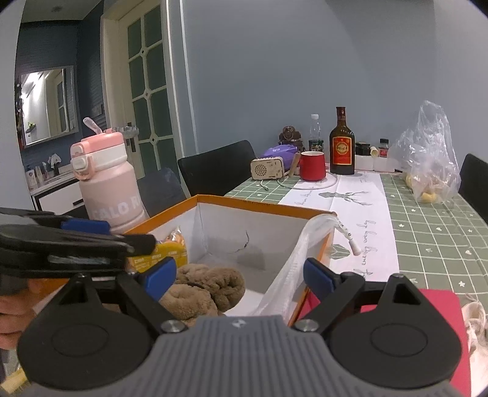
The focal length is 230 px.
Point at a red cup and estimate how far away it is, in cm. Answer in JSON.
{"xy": [312, 162], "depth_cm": 69.9}
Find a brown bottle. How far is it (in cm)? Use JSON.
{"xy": [341, 141], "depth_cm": 72.7}
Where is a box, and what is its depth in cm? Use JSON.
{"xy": [253, 237], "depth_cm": 32.0}
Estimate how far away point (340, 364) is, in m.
0.042
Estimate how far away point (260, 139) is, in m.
1.056
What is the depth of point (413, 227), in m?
0.381
